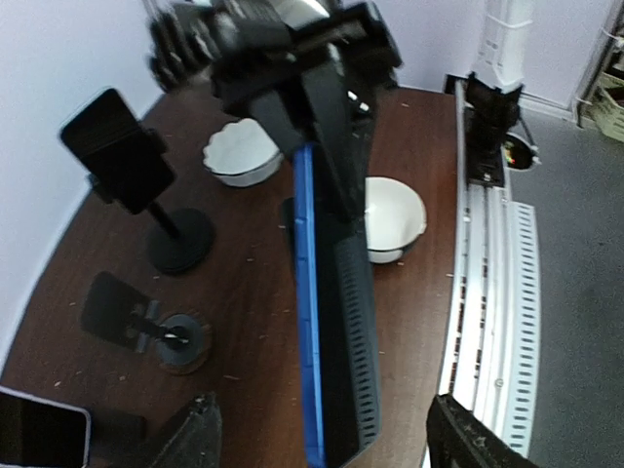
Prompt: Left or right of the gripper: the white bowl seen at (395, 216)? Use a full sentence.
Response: To grasp the white bowl seen at (395, 216), the jaws have to slide right.

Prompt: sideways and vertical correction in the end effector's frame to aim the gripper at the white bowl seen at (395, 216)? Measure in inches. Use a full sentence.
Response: To line the gripper up with the white bowl seen at (395, 216) in its own frame, it should move 3.8 in to the right and 2.4 in down.

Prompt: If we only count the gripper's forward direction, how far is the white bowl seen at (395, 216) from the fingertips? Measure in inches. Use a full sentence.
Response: The remaining forward travel before the fingers are even with the white bowl seen at (395, 216) is 13.8 in.

